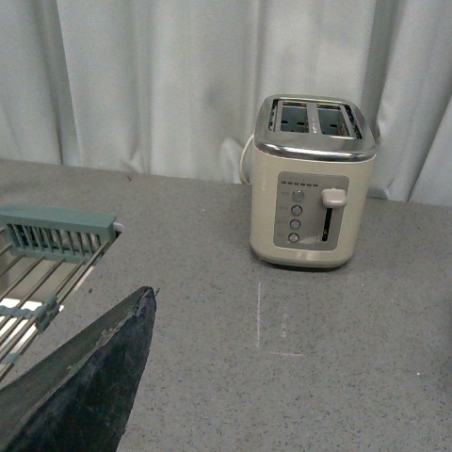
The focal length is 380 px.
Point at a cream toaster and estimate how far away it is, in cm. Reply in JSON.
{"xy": [314, 153], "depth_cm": 42.8}
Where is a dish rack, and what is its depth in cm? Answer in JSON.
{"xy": [43, 249], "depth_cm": 63.3}
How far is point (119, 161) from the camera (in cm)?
75.2
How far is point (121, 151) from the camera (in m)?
0.738
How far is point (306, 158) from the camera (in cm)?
43.1
